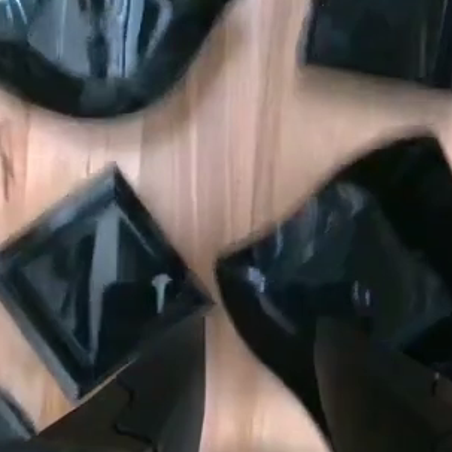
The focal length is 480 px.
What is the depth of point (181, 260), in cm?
18.1
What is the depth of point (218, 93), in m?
0.188
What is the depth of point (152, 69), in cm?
17.9
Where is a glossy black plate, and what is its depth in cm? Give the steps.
Pixel: (90, 279)
Endpoints: (25, 333), (162, 235)
Size in pixels = √((162 − 25)² + (333 − 235)²) = 168 px
Physical size ≈ 6.4 cm
Depth = focal length × physical size ÷ size in pixels = 480 × 6.4 ÷ 168 = 18.3 cm
